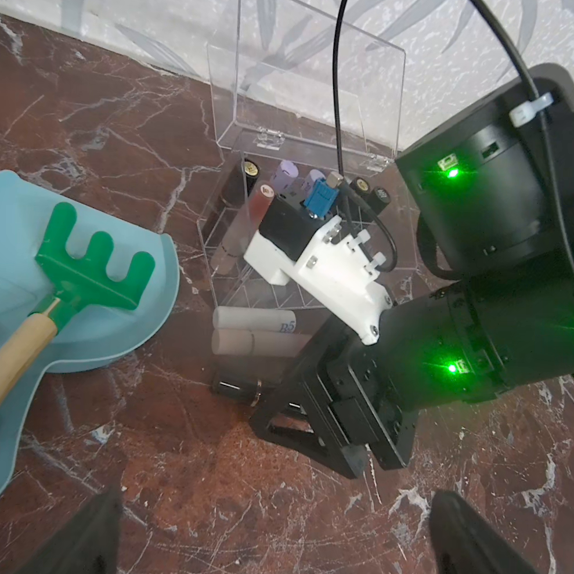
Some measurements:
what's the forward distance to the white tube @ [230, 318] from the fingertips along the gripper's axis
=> 19.7 cm forward.
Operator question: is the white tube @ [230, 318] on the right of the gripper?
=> no
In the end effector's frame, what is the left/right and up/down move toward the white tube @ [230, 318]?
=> 3.2 cm left, 6.5 cm down.
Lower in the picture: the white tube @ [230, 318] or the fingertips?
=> The fingertips.
